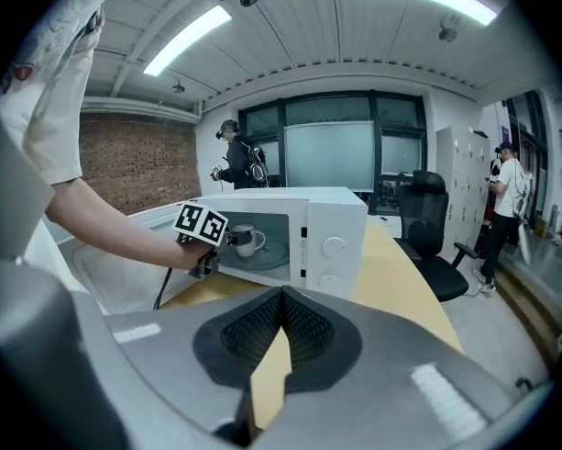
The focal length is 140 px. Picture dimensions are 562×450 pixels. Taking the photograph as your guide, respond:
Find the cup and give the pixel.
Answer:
(246, 250)

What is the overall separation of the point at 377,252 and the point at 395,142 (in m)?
2.33

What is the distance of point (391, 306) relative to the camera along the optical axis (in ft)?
0.86

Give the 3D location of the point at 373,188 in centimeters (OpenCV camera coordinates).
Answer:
(155.6, -60.6, 202.8)

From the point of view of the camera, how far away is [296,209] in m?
0.27

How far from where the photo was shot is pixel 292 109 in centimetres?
215.3

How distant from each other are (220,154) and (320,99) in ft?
7.30

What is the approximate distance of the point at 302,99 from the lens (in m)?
2.00

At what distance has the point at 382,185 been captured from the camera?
6.410ft

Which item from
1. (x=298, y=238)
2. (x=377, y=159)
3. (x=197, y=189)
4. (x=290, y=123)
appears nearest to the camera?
(x=298, y=238)

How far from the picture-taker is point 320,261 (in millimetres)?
250

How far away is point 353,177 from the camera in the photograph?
82.90 inches

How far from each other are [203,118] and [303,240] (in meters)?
3.80

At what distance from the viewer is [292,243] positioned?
30.3 centimetres

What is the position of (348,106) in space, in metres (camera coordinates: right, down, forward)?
(1.152, -2.030, 1.776)

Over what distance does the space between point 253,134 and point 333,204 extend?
10.183 feet

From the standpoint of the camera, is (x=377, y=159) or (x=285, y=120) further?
(x=285, y=120)

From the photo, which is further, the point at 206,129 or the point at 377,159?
the point at 206,129
